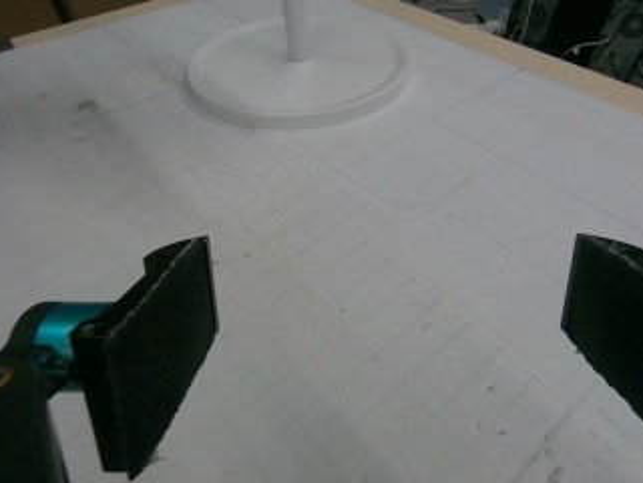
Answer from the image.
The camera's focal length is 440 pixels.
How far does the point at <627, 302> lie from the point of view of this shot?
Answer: around 7.9 centimeters
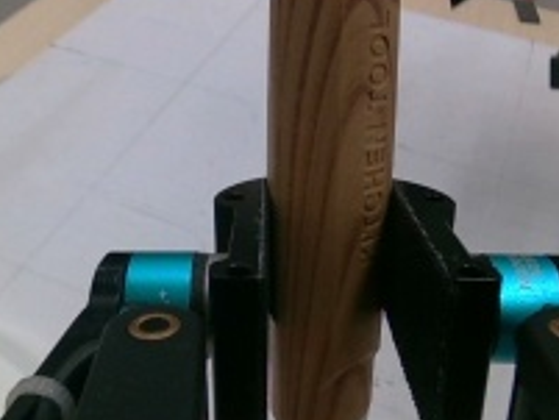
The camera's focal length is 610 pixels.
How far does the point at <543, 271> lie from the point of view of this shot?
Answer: around 8.2 centimeters
